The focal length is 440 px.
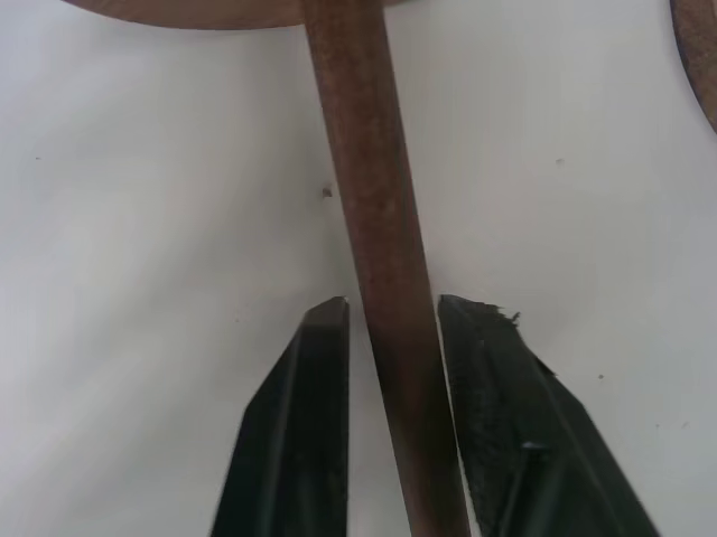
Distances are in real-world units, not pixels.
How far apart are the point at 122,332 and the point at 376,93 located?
87mm

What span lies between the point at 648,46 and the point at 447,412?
0.113 meters

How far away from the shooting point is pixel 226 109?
4.17 inches

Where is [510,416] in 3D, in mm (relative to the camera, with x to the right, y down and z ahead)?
(21, 20, 61)

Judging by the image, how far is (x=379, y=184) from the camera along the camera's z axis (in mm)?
75

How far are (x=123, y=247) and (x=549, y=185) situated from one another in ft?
0.365

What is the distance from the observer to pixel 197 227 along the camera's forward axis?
11.0 cm

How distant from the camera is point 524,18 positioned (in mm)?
112

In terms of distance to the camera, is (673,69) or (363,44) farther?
(673,69)

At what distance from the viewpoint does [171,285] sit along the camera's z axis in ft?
0.363

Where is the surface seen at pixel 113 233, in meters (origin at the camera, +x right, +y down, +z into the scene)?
(-0.061, -0.009, 0.110)

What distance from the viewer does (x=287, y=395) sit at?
6.7cm

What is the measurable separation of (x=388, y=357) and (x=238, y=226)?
0.052 m

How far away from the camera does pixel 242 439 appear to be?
63mm

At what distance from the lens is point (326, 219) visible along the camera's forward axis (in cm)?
10.9

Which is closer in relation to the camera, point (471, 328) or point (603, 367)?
point (471, 328)

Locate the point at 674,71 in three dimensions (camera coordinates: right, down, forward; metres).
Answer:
(0.085, -0.054, 0.118)

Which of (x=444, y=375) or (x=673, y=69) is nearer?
(x=444, y=375)

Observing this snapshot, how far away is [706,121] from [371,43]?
4.11 inches

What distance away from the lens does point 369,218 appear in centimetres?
7.8

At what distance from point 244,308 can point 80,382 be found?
4.7 cm
